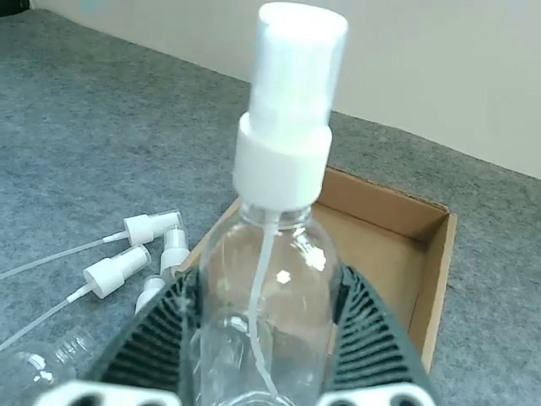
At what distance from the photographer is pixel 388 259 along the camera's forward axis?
30.9 centimetres

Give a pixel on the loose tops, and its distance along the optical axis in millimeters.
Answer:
(139, 231), 284 millimeters

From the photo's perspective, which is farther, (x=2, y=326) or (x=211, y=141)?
(x=211, y=141)

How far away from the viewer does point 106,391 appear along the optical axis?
2.79 inches

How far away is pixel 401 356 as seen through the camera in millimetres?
85

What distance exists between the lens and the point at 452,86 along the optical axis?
410 mm

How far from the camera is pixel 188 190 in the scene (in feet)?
1.137

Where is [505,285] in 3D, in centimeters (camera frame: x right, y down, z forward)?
(17.9, 6.5, 30.4)

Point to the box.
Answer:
[427, 233]

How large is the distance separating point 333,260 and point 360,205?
0.226m

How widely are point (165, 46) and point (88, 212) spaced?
0.337 metres

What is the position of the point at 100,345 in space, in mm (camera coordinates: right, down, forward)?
(-110, 87, 234)

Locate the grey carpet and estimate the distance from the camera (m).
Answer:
[77,127], 0.403 m

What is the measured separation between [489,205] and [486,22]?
17.5cm

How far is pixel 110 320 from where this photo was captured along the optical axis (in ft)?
0.813

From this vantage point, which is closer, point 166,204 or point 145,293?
point 145,293

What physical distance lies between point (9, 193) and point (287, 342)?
316 millimetres

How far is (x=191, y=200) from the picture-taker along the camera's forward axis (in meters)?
0.337

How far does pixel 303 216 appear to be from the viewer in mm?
100

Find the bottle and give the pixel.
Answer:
(266, 292)

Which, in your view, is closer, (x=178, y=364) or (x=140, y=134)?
(x=178, y=364)
